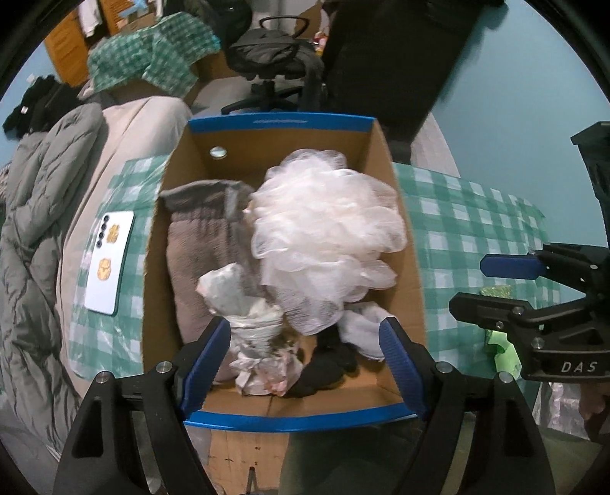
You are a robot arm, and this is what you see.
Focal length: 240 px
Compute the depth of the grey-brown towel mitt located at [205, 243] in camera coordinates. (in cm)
18.8 centimetres

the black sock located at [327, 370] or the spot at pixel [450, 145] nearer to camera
the black sock located at [327, 370]

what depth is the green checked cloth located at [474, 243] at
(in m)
0.323 metres

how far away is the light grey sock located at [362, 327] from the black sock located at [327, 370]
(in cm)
6.2 centimetres

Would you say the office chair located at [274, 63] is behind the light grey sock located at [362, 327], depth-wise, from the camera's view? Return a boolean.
true

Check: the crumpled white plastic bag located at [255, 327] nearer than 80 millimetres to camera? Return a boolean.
false

